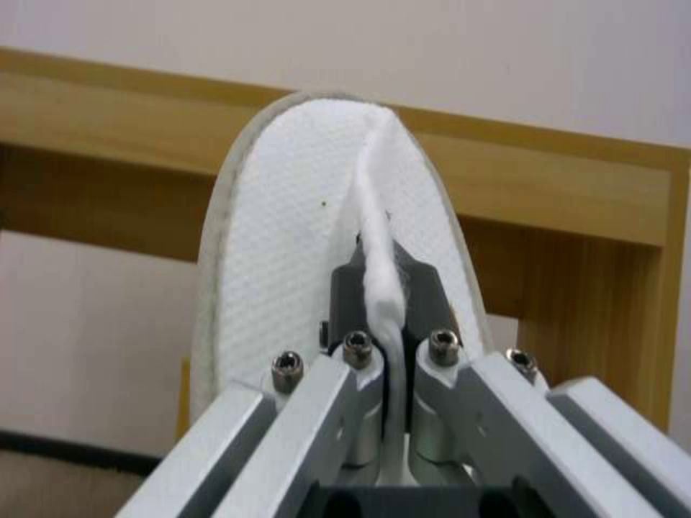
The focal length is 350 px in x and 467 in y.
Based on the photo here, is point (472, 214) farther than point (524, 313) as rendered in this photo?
No

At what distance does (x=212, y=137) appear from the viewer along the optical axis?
466 millimetres

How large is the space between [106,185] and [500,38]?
0.909 m

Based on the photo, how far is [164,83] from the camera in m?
0.467

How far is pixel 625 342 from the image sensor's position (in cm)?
51.5

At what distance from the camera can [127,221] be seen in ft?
2.585

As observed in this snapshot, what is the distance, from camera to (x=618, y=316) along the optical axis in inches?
20.81

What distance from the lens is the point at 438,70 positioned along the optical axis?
2.476ft

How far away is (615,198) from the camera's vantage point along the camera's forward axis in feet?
1.508

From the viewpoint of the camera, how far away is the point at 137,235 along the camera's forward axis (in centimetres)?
78.9

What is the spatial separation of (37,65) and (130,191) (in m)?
0.329

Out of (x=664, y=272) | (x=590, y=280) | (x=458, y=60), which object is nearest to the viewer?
(x=664, y=272)

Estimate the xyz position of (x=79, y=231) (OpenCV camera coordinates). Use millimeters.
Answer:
(-614, -39, 792)

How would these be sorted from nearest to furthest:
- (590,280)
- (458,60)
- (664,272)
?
(664,272) < (590,280) < (458,60)

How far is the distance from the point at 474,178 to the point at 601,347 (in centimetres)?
32.6

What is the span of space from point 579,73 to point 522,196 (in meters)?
0.450

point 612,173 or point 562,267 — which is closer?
point 612,173

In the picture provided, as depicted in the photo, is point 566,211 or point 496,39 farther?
point 496,39

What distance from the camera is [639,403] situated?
478 mm

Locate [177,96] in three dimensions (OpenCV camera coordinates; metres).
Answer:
(-0.228, -0.160, 0.467)

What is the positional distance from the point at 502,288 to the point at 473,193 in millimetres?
405

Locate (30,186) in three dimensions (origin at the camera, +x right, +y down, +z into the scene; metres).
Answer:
(-0.725, -0.115, 0.790)

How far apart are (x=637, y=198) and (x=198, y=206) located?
0.791 m
